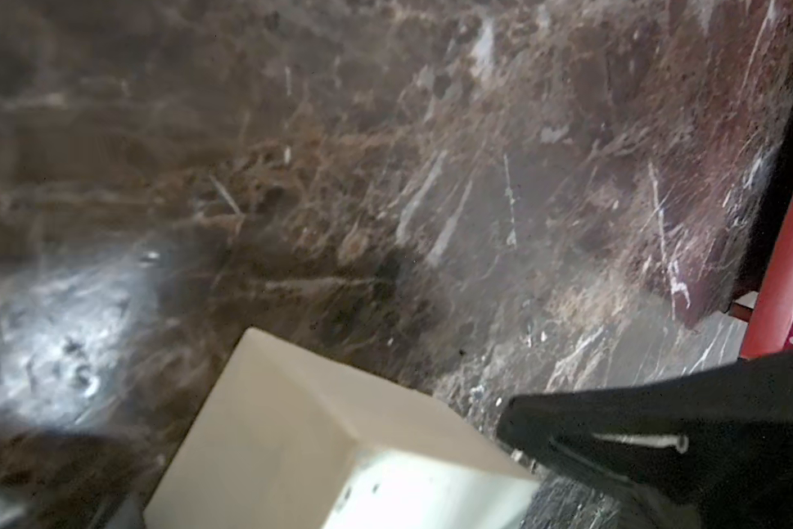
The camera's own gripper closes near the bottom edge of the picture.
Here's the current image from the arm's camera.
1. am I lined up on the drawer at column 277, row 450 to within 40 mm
yes
